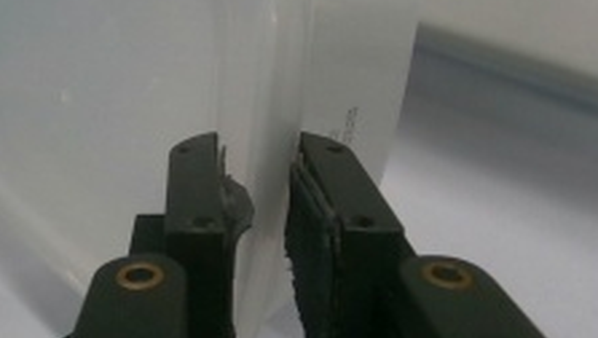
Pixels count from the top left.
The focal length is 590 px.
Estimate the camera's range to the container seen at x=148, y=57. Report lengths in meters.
0.132 m

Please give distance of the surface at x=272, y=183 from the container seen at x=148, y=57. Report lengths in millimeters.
46 mm

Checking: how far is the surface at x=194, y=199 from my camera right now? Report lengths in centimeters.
8.2 cm

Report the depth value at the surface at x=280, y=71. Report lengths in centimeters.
9.9 cm

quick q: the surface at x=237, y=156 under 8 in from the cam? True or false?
true

